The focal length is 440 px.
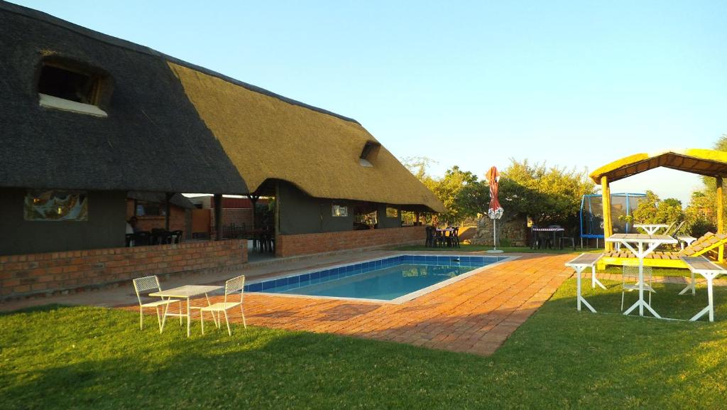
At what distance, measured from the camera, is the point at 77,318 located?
6.08 m

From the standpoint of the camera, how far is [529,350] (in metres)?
4.21

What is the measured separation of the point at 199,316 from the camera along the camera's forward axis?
617 centimetres

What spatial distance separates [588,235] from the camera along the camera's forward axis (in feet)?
61.0

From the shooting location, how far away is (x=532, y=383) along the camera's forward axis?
3.42 meters

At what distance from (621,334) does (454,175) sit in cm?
2296

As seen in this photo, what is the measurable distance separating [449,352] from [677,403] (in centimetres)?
181

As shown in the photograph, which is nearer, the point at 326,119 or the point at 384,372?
the point at 384,372

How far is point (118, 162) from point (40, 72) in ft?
7.47

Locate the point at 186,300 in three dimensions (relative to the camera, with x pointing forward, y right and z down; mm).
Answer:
(7441, -3006, 1627)

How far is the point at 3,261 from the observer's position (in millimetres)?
7391

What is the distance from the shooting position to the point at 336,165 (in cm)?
1697

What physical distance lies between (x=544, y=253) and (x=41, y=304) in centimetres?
1360

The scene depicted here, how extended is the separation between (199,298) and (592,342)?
611 centimetres

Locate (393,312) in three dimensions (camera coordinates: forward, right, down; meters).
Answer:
(6.20, 0.43, 1.52)

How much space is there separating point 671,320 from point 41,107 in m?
10.9

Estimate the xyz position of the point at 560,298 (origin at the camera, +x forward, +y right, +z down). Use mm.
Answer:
(6809, 3059, 1455)

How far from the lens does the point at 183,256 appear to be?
10.5 m

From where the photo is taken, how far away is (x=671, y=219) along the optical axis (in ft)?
46.4

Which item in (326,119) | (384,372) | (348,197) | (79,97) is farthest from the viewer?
(326,119)

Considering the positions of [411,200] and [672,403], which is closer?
[672,403]

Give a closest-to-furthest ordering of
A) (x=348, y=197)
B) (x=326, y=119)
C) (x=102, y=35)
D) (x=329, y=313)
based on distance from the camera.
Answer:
(x=329, y=313), (x=102, y=35), (x=348, y=197), (x=326, y=119)

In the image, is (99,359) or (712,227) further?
(712,227)
